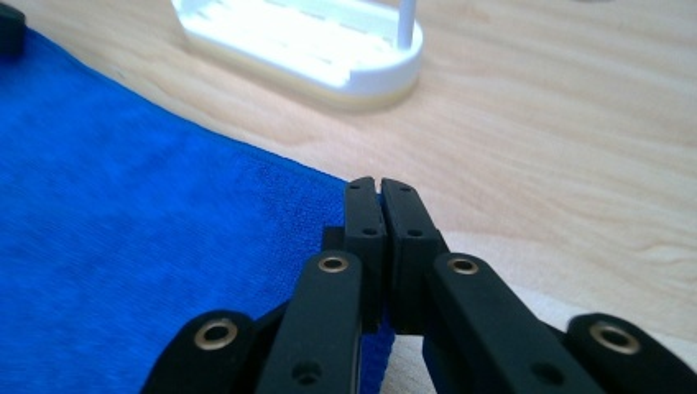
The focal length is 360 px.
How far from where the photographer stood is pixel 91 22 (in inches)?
10.27

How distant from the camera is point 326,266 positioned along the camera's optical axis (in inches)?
2.87

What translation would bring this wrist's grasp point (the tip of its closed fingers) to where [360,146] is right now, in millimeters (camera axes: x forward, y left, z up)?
(65, 2, 31)

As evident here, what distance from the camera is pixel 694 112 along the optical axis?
0.19 m

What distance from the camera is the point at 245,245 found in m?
0.14

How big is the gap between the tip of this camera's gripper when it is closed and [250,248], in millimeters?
52

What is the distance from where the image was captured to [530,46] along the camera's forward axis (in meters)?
0.23

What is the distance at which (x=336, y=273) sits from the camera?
2.72 inches

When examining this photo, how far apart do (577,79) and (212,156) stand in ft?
0.68

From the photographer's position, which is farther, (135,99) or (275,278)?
(135,99)

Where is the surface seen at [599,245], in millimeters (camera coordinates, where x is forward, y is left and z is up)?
(142, -101, -20)

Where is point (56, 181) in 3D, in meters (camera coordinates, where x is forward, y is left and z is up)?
(0.169, 0.139, 0.007)

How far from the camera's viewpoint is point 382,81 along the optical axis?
180mm

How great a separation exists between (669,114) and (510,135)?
0.292ft

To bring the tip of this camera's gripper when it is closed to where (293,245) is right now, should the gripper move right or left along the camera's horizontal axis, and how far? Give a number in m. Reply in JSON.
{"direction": "left", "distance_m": 0.029}

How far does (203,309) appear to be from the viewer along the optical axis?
0.378 feet

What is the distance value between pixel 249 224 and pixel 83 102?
0.14 m

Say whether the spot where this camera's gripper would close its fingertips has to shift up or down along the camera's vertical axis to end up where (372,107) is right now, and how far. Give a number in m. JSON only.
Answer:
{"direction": "up", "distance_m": 0.054}

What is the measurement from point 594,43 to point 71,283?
0.30m

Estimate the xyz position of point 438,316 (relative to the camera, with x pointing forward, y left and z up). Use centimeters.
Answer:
(7.0, -1.8, -2.4)

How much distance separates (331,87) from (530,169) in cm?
10.5

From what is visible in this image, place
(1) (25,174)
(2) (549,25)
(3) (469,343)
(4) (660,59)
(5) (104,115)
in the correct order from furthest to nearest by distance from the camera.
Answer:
(2) (549,25) > (4) (660,59) > (5) (104,115) > (1) (25,174) > (3) (469,343)

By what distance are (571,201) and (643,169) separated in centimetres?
4.4

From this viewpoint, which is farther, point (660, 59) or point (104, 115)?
point (660, 59)

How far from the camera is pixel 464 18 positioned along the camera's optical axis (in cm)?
24.9

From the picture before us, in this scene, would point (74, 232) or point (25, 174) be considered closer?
point (74, 232)

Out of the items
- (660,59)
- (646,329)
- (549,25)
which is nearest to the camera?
(646,329)
